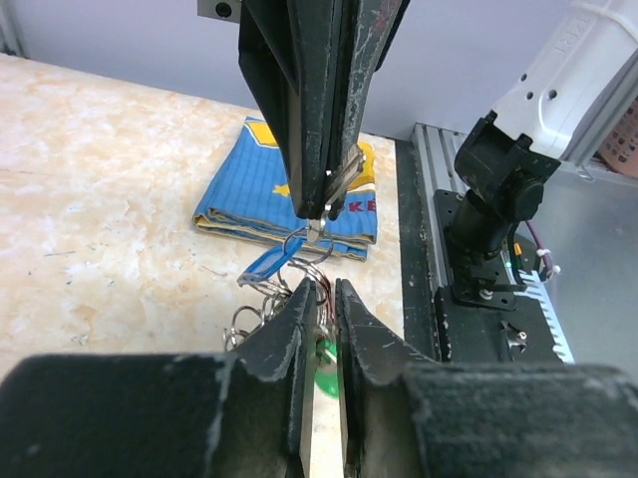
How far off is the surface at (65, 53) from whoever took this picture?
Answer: approx. 68.1 cm
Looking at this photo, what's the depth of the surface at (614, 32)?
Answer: approx. 29.2 cm
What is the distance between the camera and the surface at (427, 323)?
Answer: approx. 40.0 cm
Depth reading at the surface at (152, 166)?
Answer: approx. 47.8 cm
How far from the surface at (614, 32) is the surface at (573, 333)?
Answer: approx. 27.8 cm
